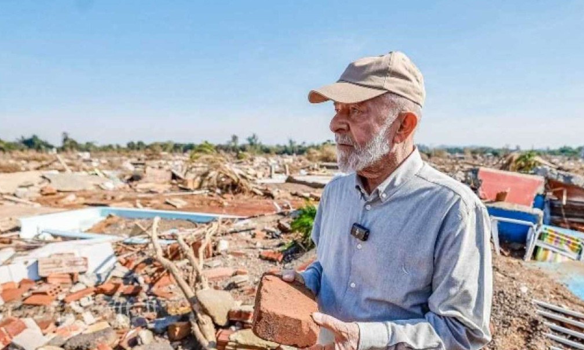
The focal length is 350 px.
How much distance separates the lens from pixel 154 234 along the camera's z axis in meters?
4.94

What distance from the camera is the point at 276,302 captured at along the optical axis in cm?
140

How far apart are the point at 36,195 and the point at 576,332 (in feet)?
45.2

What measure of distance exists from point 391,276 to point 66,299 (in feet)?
14.7

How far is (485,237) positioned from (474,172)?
8607 mm

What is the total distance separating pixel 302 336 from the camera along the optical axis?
1324 millimetres

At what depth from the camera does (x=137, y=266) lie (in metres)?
5.30

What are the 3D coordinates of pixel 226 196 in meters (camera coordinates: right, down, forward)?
(-2.26, 0.74, 11.96)

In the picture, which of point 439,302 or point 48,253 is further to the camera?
point 48,253

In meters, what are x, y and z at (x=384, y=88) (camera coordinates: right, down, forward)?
(0.35, -0.33, 1.38)

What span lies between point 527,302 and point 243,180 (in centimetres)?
963

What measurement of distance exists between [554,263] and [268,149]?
125 ft

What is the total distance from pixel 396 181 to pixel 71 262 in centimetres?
510

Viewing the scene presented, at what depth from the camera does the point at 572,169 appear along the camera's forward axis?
745 inches

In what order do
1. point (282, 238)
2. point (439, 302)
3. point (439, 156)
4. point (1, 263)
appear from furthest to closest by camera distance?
point (439, 156)
point (282, 238)
point (1, 263)
point (439, 302)

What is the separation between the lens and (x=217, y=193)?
12.3 metres

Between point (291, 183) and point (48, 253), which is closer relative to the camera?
point (48, 253)

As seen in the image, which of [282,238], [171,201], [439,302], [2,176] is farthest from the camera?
[2,176]

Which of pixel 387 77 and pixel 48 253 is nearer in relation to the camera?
pixel 387 77

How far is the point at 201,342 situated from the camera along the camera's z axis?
10.5ft

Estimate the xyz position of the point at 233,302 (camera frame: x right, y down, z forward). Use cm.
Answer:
(-64, 137, 376)

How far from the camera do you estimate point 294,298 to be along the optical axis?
1.44 m

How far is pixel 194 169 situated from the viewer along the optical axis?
1470 cm
